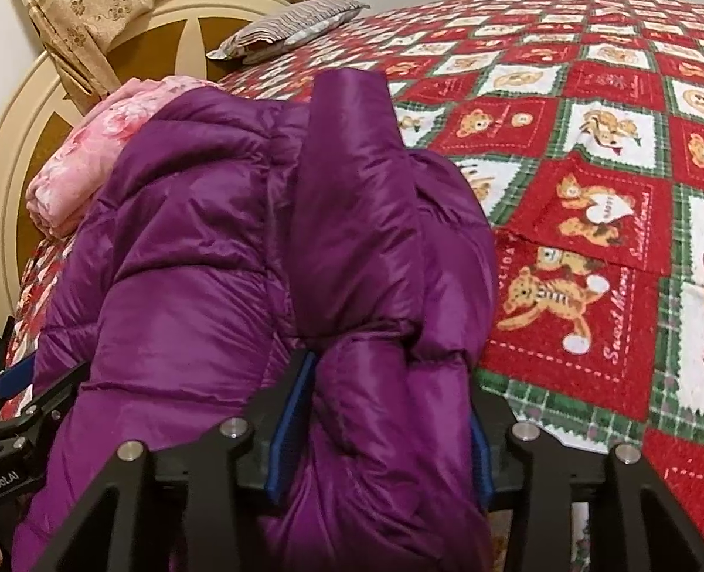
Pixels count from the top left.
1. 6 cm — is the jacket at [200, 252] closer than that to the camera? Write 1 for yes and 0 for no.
0
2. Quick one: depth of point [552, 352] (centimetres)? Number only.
12.2
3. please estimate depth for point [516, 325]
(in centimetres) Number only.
13.6
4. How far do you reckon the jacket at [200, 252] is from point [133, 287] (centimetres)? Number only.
3.4
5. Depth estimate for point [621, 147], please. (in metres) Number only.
0.175
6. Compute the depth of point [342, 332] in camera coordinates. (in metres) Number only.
0.104
